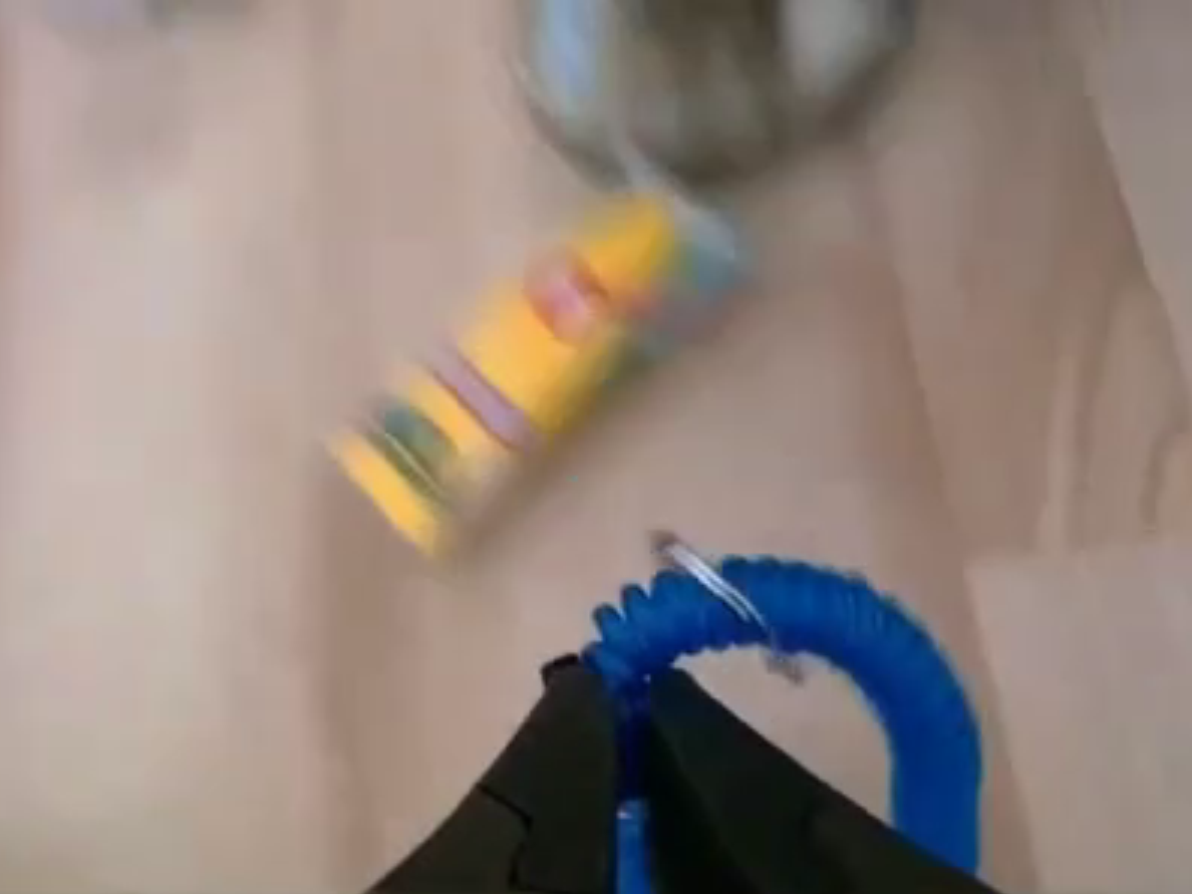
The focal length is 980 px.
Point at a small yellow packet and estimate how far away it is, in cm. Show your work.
Position in the image: (621, 296)
Endpoints: (377, 503), (711, 213)
Span in the image = √((711 - 377)² + (503 - 213)²) = 442 px
Actual span ≈ 9.5 cm
Depth = focal length × actual span / span in the image = 980 × 9.5 / 442 = 21.1 cm
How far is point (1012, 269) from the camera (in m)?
0.20
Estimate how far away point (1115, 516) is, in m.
0.18
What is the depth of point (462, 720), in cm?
21.2
